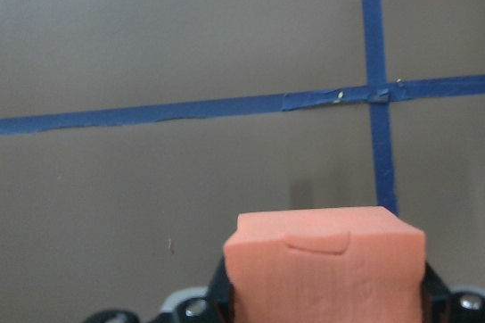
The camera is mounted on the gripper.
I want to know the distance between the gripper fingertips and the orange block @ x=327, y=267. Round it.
about 0.04 metres
